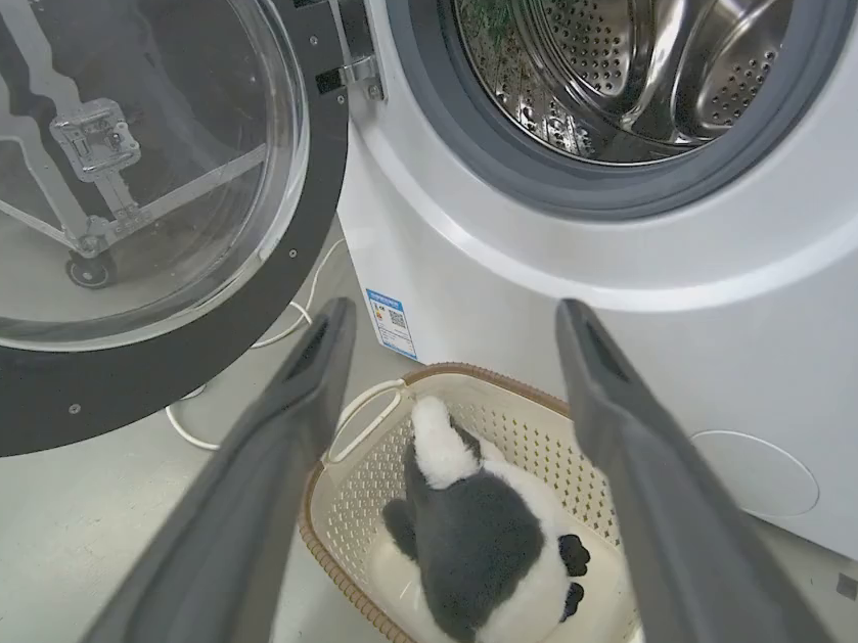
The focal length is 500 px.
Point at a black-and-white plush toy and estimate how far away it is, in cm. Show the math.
Pixel: (479, 520)
Edges: (412, 559), (544, 483)
Span in pixels = √((544 − 412)² + (559 − 483)²) = 152 px
True span ≈ 14.0 cm
Depth = focal length × true span / span in pixels = 500 × 14.0 / 152 = 46.1 cm
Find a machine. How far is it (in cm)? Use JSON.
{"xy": [596, 86], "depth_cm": 71.7}
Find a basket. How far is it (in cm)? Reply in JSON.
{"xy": [510, 413], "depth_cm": 52.9}
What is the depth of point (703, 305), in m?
0.390
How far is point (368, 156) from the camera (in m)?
0.545
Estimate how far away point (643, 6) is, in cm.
63.0
